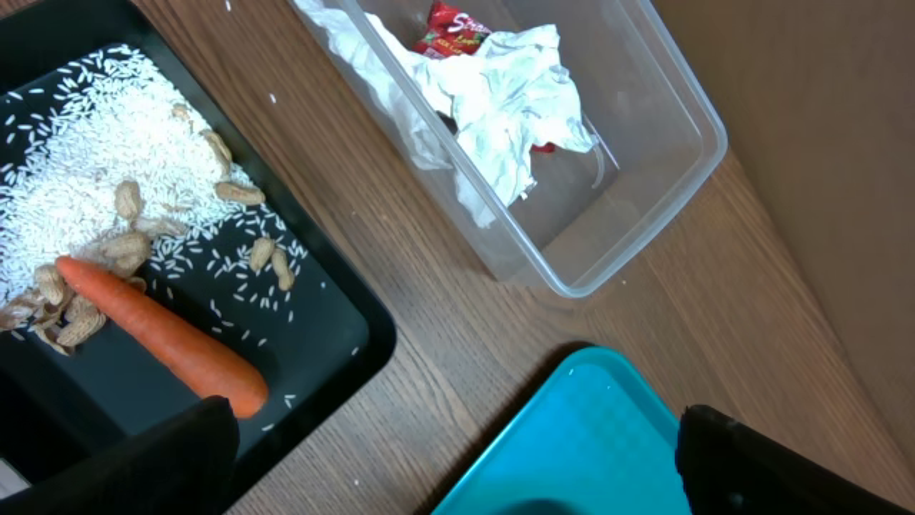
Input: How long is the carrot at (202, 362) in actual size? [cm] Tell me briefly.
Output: Looks like 13.8 centimetres.
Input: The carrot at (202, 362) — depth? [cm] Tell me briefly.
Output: 26.3 centimetres from the camera.
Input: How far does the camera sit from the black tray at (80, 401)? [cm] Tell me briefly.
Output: It's 26.3 centimetres away.
